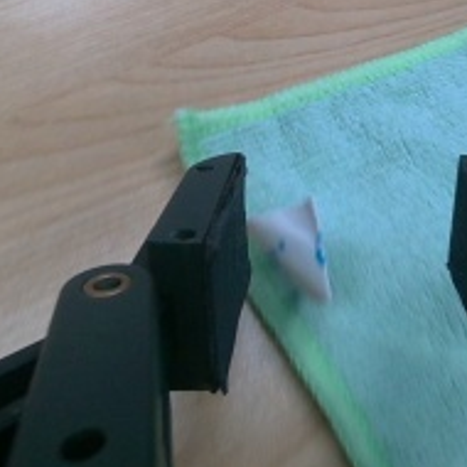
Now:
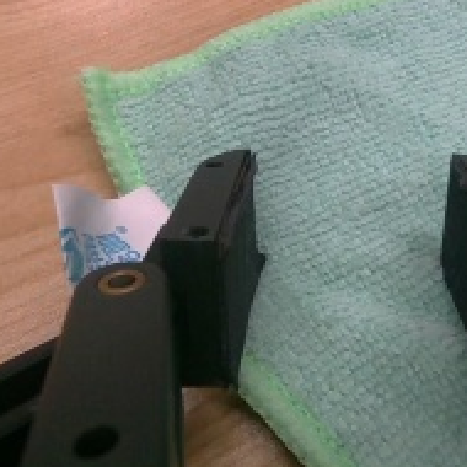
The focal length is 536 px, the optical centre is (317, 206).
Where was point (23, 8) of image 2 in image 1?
out of view
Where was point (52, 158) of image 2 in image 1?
[2, 145]
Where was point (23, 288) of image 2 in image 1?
out of view
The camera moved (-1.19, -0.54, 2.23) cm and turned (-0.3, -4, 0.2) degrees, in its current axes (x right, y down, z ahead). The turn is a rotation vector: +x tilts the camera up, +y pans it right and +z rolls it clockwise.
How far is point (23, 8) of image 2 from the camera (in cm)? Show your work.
Match in image 1: out of view, so can't triangulate
Depth ≈ 13.1 cm
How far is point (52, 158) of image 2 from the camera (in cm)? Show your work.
Match in image 1: (2, 145)
Lens distortion: small
With the camera's turn undone = (2, 145) rotated by (0.3, 4, -0.2) degrees = (50, 145)
Shift in y = 145 - 158 = -13 px
Pixels from centre = 145 - 206 = -61 px
Depth = (focal length * move down - pixels from centre * move ahead) / shift = (536 * (-0.54) - (-61) * 2.23) / (-13) = (-289.44 - (-136.03)) / (-13) = -153.41 / (-13) = 11.8 cm
